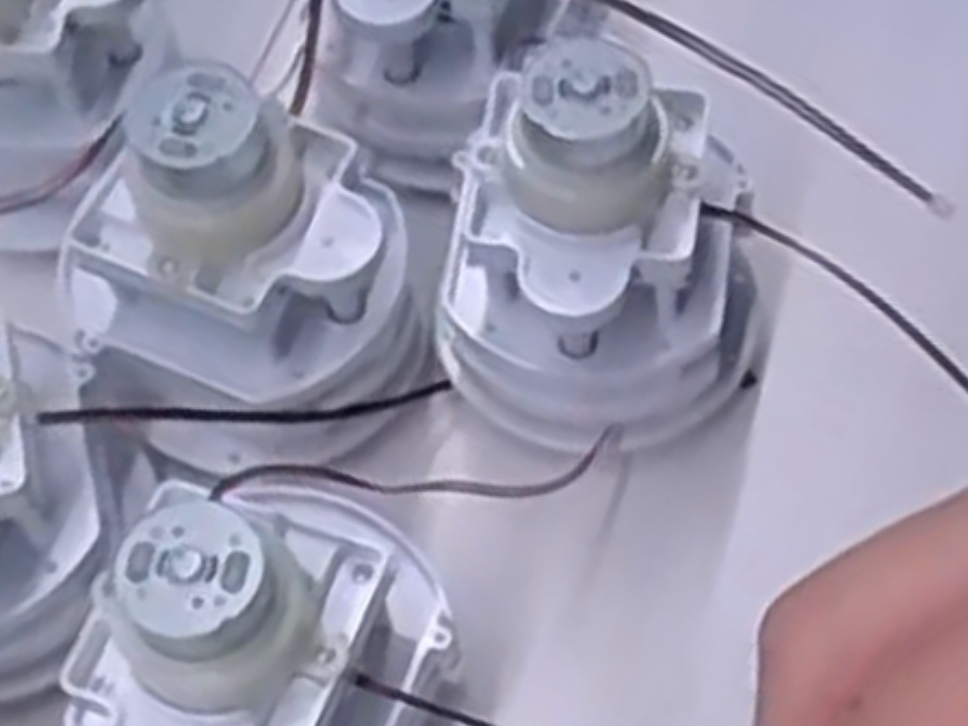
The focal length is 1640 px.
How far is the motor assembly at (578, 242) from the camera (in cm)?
32.7
